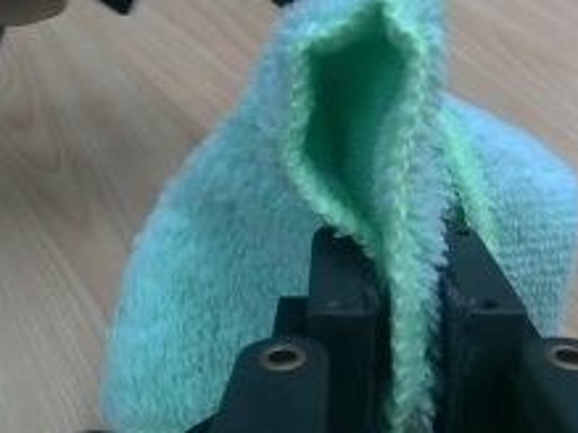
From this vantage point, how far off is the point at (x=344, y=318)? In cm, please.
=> 7.6 cm
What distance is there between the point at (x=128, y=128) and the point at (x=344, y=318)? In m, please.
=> 0.225 m
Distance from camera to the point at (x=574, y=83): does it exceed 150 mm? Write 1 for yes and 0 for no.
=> 1
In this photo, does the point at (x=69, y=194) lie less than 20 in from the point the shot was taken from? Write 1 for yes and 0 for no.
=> 1
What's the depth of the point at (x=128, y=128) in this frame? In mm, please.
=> 278 mm
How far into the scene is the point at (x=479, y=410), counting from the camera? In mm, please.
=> 74 mm
